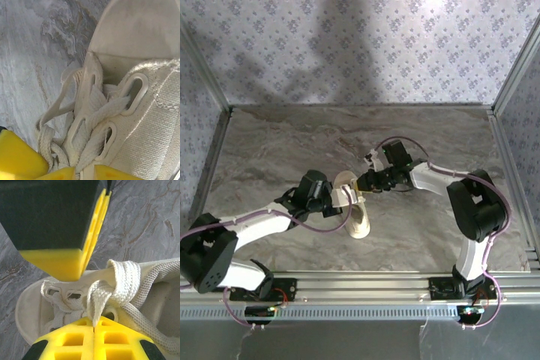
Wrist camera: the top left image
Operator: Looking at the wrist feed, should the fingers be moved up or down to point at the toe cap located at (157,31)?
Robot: up
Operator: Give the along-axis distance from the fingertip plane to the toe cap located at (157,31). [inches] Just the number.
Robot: 1.1
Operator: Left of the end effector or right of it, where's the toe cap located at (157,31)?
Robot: right
